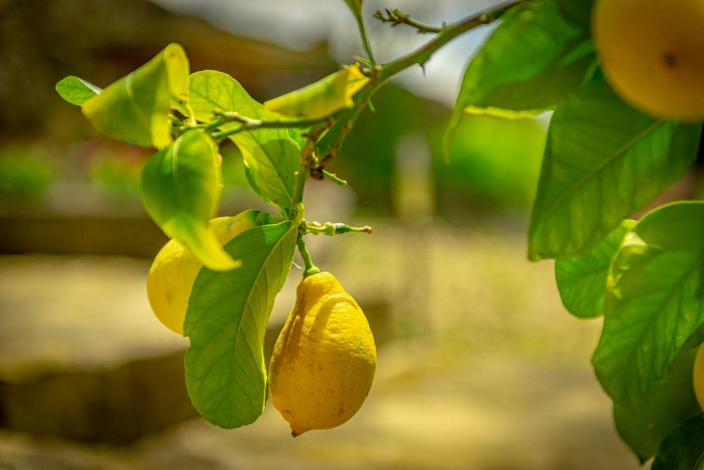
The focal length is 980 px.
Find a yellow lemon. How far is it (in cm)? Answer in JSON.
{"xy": [322, 358], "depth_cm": 52.2}
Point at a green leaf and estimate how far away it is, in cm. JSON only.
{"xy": [236, 326], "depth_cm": 51.6}
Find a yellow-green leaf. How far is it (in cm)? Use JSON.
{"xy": [252, 143], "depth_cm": 54.2}
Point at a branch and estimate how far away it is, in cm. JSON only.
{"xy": [258, 124], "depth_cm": 45.7}
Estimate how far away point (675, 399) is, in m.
0.570
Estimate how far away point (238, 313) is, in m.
0.514
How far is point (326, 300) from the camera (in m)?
0.560
